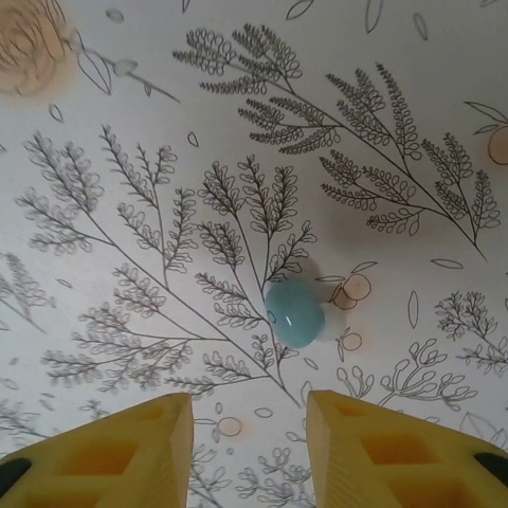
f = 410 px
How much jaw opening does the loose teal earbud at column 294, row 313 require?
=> 0.016 meters
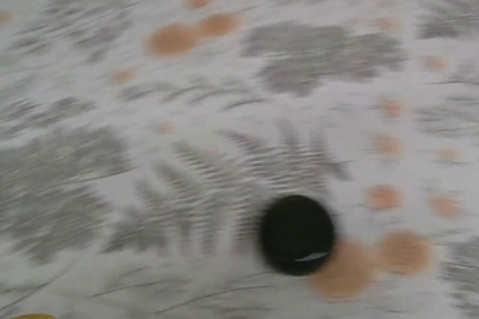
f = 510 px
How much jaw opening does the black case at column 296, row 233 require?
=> 0.045 meters
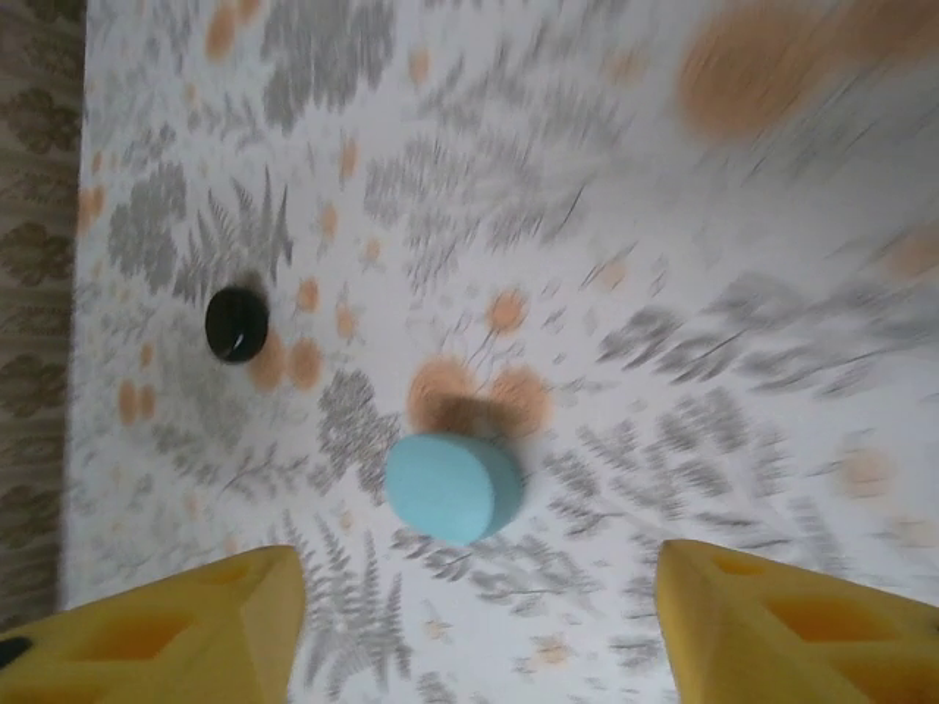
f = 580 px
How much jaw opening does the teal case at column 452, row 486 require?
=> 0.042 meters
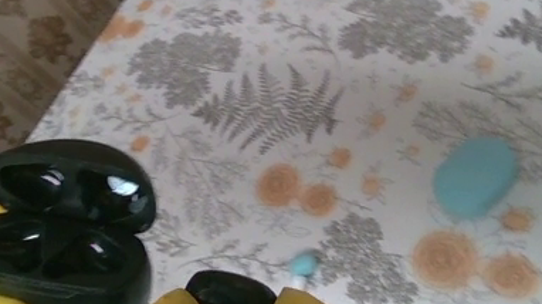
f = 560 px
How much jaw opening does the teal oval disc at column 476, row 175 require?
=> 0.044 meters
